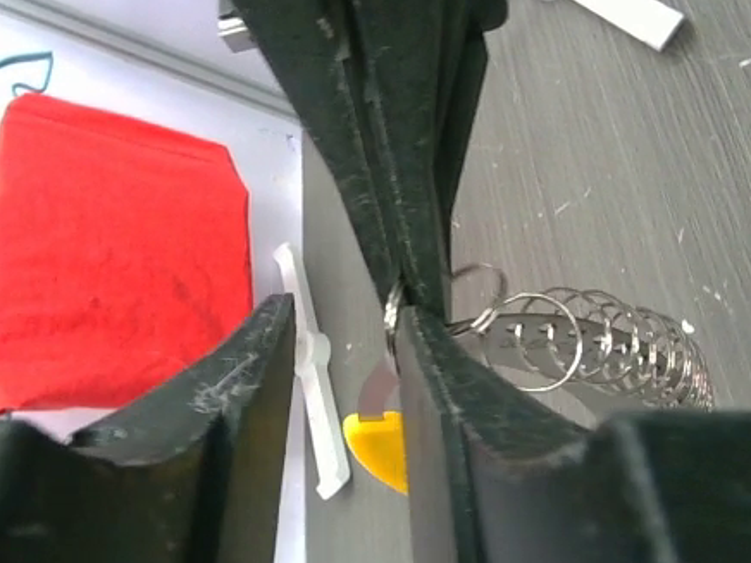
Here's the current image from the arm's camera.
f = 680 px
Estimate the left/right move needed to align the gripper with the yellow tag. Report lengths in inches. right by 0.3
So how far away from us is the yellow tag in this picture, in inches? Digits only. 7.4
